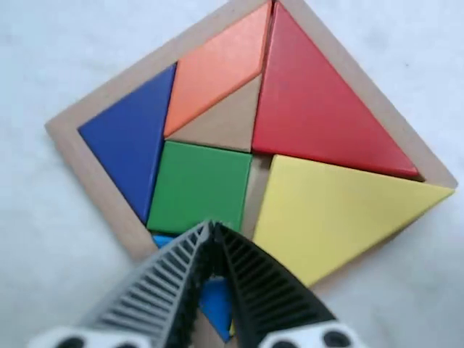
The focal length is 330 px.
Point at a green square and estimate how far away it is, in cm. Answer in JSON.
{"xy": [199, 184], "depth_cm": 13.3}
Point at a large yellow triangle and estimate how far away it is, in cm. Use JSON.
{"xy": [333, 217], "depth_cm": 12.8}
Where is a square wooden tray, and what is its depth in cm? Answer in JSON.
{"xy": [103, 184], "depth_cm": 13.5}
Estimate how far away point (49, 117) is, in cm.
14.5
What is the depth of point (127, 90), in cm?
14.2
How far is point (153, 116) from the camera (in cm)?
13.8
